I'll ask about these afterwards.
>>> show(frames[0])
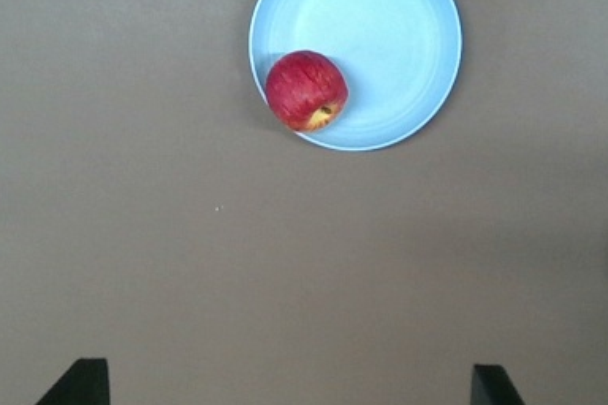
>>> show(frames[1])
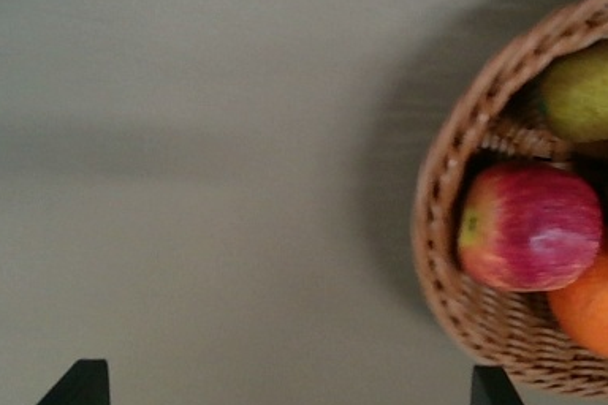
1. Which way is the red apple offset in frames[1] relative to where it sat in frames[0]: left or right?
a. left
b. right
b. right
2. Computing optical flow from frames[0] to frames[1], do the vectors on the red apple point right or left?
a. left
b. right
b. right
